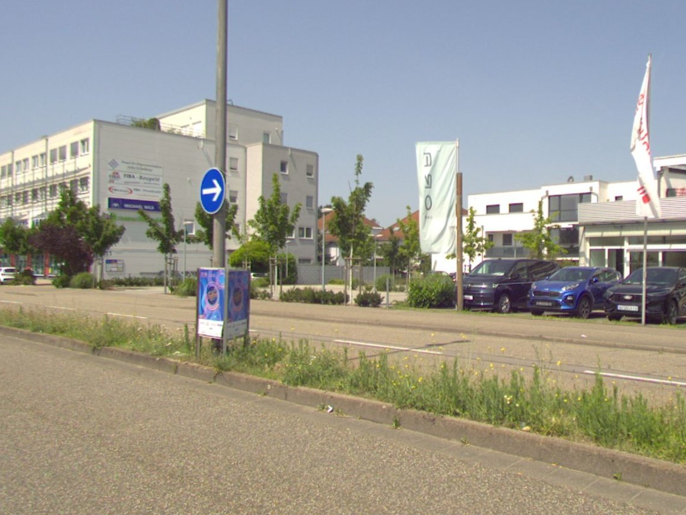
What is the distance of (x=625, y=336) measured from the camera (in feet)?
42.1

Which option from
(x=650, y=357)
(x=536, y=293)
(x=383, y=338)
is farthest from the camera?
(x=536, y=293)

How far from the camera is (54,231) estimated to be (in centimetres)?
4372

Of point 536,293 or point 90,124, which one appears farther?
point 90,124

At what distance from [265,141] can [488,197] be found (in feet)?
85.5

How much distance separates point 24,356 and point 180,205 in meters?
53.4

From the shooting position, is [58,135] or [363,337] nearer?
[363,337]

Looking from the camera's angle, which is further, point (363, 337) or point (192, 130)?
point (192, 130)

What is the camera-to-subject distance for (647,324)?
1498 centimetres

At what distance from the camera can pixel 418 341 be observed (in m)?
13.1

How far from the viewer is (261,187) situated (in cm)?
6506

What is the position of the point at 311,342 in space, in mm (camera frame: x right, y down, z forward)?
(-619, 1727, 13001)

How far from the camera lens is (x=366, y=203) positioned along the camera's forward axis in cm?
2423

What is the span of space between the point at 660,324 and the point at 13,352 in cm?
1520

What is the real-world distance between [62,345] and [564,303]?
42.6 feet

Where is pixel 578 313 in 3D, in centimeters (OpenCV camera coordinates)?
(712, 166, 1761)

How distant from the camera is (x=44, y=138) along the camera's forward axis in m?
74.7

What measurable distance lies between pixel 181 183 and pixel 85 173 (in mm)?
8372

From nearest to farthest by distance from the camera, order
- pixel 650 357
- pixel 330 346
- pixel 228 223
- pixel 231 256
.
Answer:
pixel 650 357 < pixel 330 346 < pixel 228 223 < pixel 231 256

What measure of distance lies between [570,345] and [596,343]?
66 cm

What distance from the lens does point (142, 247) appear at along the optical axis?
60.1 metres

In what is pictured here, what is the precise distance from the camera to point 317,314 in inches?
830

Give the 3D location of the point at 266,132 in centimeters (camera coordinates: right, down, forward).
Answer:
(-832, -1365, 6954)
